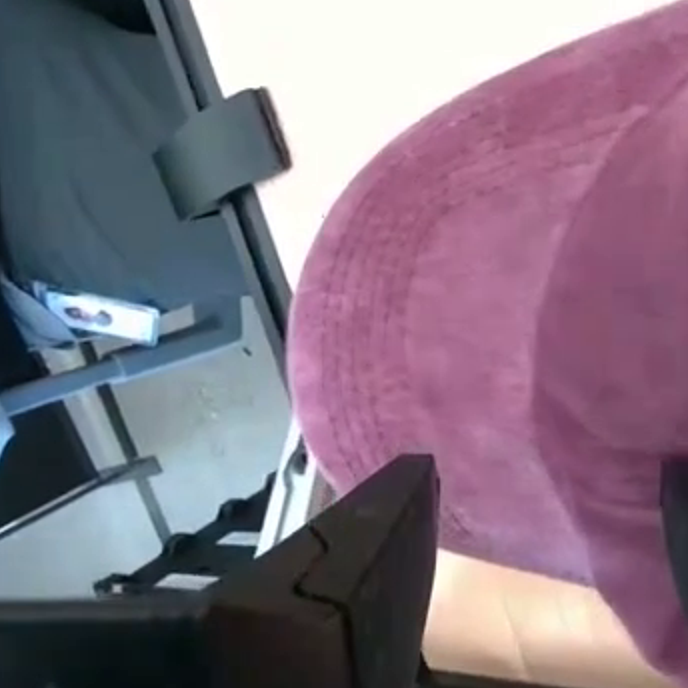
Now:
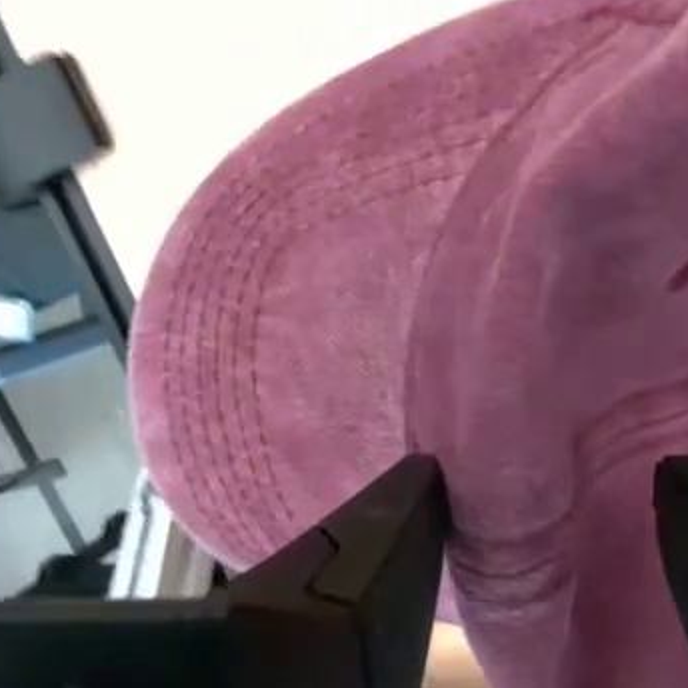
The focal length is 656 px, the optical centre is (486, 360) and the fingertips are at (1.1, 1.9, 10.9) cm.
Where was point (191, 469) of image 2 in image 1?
[336, 411]
